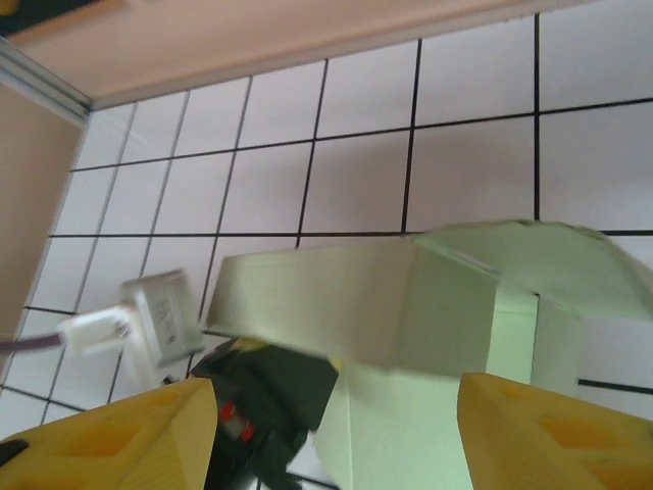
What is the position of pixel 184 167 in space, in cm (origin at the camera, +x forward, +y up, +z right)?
(47.9, 9.7, -16.9)

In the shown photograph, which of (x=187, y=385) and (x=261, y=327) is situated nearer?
(x=187, y=385)

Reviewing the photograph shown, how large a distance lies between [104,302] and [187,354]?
34.1 centimetres

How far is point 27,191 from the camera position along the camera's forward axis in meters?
0.592

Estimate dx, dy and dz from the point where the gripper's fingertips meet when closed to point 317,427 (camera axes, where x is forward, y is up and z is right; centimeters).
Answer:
(13.2, -6.5, -0.7)

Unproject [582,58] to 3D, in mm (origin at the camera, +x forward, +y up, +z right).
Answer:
(314, 150, 202)

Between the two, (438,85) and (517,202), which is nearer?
(517,202)

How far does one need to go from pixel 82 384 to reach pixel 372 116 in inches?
16.83

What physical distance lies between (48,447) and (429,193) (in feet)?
1.026

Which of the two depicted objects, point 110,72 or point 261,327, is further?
point 110,72

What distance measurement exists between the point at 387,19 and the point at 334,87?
86 mm

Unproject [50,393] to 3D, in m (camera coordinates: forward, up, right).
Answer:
(0.467, -0.169, -0.323)

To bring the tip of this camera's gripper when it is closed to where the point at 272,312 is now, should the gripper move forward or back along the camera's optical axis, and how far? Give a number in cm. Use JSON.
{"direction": "forward", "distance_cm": 7.0}

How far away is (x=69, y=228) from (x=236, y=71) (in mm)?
310

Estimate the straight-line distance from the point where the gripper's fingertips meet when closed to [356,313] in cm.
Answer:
3.2

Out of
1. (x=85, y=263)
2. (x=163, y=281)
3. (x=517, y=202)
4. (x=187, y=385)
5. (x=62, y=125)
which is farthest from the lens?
(x=62, y=125)

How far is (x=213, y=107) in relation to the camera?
1.599 ft

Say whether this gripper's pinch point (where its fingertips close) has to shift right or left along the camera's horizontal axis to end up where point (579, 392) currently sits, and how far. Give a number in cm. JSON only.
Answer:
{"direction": "right", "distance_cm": 15.9}

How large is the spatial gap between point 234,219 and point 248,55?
0.217 metres

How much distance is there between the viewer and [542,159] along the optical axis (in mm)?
305

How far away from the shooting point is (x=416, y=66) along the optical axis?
0.381 metres

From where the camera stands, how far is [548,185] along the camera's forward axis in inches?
11.73

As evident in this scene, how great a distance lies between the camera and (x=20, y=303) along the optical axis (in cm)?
54.2

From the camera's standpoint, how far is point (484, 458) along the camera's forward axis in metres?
0.079

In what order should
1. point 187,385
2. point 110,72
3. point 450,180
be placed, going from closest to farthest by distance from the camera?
point 187,385 < point 450,180 < point 110,72

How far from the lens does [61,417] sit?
1.465 feet

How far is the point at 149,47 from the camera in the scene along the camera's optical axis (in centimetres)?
51.2
